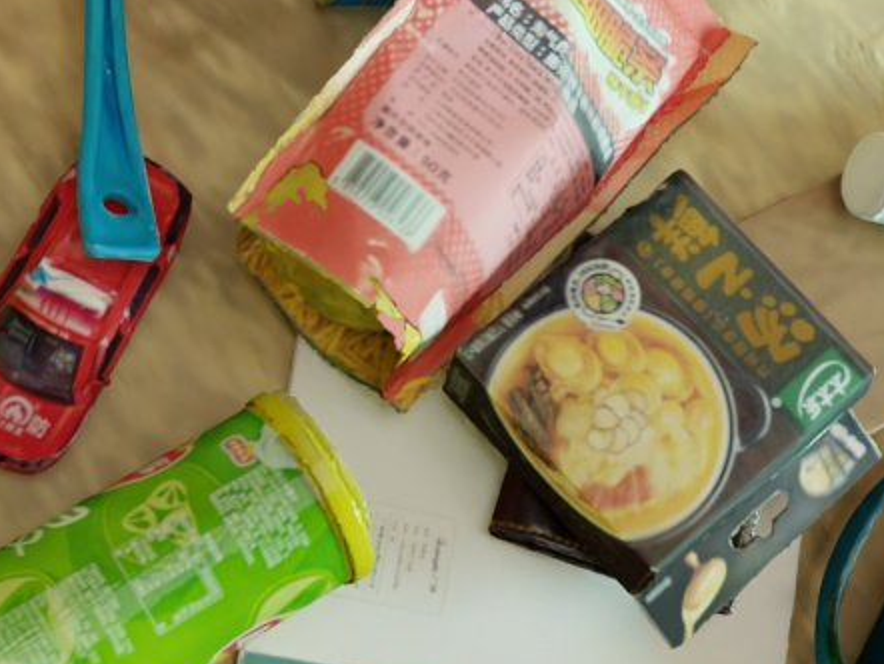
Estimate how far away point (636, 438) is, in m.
0.625
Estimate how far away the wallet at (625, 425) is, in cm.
68.1
